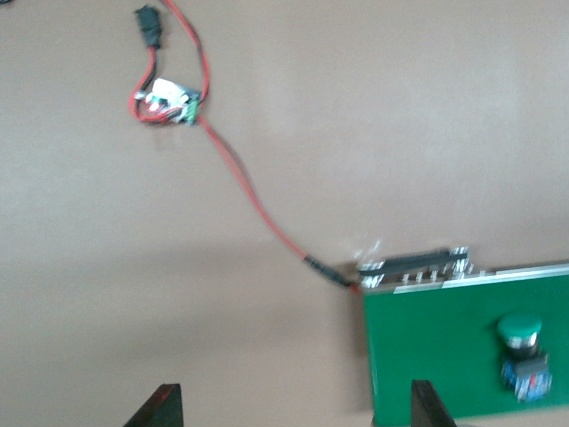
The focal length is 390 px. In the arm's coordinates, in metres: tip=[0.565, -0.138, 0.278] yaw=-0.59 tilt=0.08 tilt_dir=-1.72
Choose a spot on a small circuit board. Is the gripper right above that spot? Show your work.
Small circuit board: at (165, 101)
Where the gripper would land: (305, 259)
Error right in the image ~ -0.141 m
Error up in the image ~ 0.173 m
Image right, in the arm's axes = (cos(yaw), sin(yaw)) = (cos(-0.59), sin(-0.59)) = (0.831, -0.556)
Image up, in the arm's axes = (-sin(yaw), cos(yaw)) = (0.556, 0.831)
Move = error right * image right + error up * image up = -0.141 * (0.831, -0.556) + 0.173 * (0.556, 0.831) = (-0.021, 0.222) m
Goal = tip + move = (0.565, -0.138) + (-0.021, 0.222) = (0.544, 0.084) m
Distance to move = sqrt((-0.021)**2 + 0.222**2) = 0.223 m
Lined up (within 0.02 m)? 0.223 >= 0.02, so no
